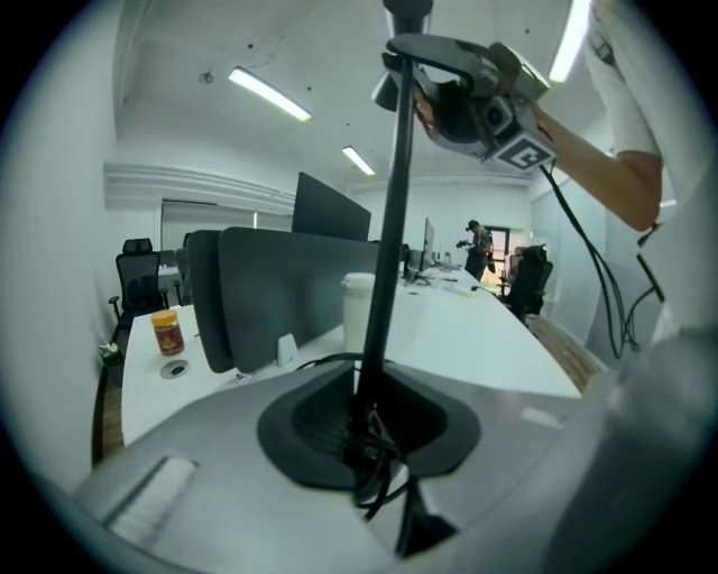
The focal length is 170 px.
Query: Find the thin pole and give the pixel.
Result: (387, 248)
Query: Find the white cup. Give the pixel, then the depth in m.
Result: (359, 308), 0.3 m
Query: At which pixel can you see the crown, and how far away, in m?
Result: can't see any crown
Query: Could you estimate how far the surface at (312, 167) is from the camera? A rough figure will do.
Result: roughly 3.9 m
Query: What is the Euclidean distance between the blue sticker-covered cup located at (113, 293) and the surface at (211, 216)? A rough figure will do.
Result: can't see any blue sticker-covered cup
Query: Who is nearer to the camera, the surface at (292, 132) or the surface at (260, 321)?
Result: the surface at (260, 321)
